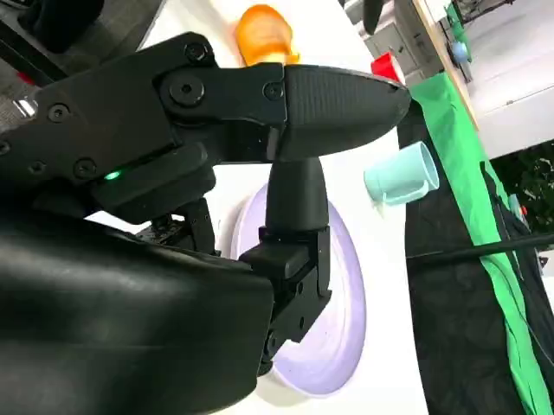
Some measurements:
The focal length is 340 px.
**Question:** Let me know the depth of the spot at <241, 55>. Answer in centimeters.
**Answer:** approximately 35.6 centimeters

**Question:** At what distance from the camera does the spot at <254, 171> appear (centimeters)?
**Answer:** approximately 31.4 centimeters

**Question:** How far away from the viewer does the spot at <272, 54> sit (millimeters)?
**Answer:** approximately 353 millimeters

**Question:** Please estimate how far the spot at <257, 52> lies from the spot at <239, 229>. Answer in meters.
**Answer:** approximately 0.204 meters

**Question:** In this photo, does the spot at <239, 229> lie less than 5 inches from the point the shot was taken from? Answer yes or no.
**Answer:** no

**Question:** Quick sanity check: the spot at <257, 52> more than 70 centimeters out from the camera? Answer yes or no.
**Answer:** no

